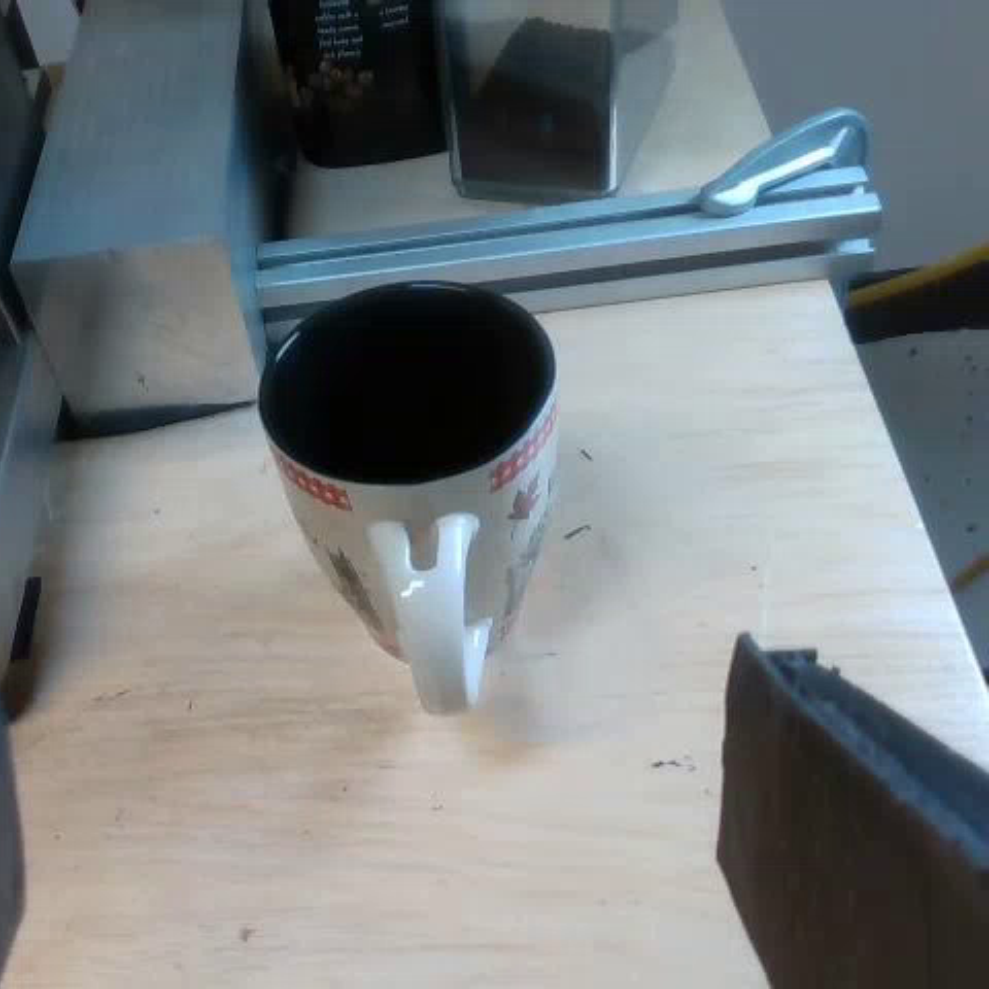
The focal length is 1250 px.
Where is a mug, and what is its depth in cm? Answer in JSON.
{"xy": [413, 456], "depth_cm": 40.3}
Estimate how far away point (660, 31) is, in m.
0.576
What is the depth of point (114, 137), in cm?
49.1
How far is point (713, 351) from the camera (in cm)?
48.3
